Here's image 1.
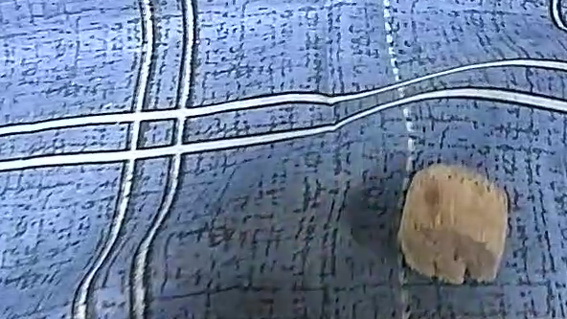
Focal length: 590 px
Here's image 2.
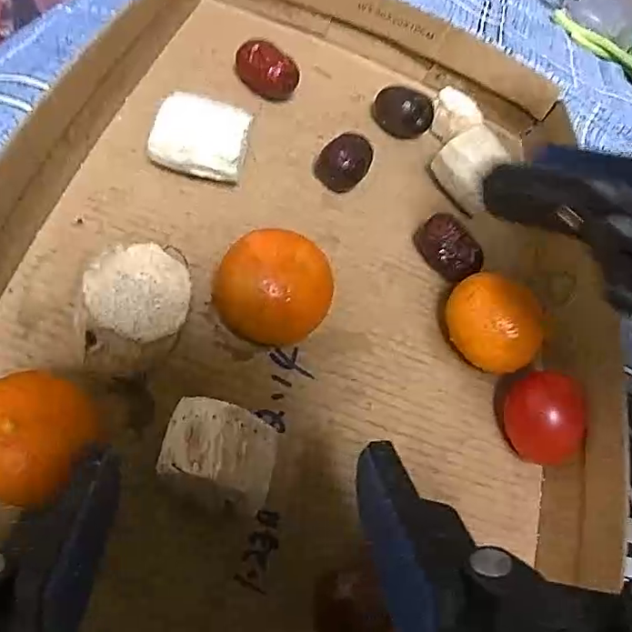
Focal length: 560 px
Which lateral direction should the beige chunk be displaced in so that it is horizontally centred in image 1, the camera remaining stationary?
left
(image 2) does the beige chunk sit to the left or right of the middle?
left
